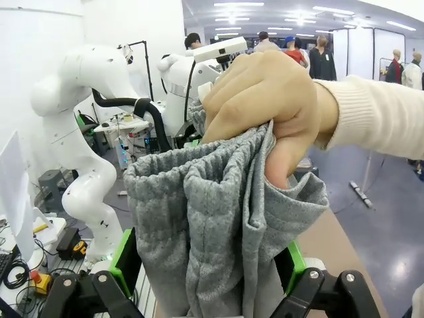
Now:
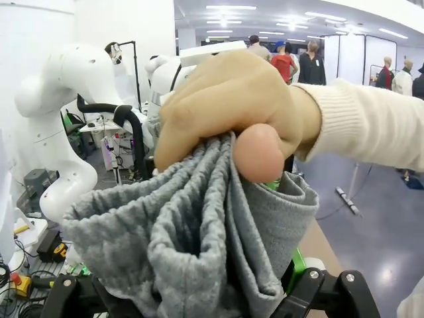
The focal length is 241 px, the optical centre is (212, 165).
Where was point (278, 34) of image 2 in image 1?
[287, 30]
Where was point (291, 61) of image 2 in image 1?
[301, 56]
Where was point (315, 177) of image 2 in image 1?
[328, 172]
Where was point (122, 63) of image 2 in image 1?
[134, 63]
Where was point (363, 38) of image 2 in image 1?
[371, 31]
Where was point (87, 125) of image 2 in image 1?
[101, 125]
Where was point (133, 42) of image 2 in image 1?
[144, 42]
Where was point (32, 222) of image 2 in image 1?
[51, 221]
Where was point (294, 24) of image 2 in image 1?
[302, 19]
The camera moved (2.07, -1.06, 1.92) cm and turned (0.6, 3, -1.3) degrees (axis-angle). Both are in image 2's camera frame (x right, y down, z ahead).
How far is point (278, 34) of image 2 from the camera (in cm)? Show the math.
In image 1: (287, 30)
Lens distortion: too large to triangulate
Estimated depth ≈ 566.3 cm
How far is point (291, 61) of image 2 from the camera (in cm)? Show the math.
In image 1: (301, 56)
Lens distortion: too large to triangulate
Estimated depth ≈ 352.2 cm
